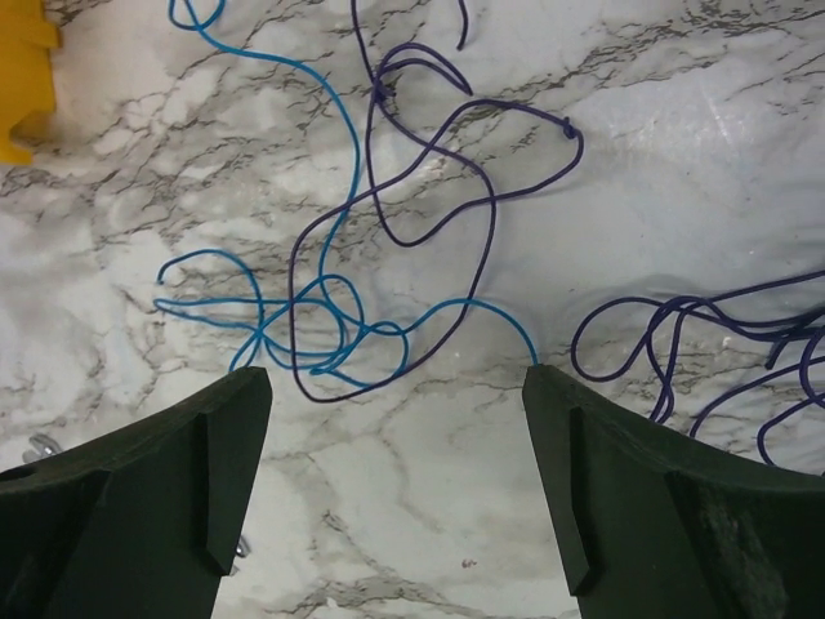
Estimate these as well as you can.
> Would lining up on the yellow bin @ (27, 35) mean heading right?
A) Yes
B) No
B
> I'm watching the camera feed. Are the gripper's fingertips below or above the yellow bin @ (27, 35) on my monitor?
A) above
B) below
B
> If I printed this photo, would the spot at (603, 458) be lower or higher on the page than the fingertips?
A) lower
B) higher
A
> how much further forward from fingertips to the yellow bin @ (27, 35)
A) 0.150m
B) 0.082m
A
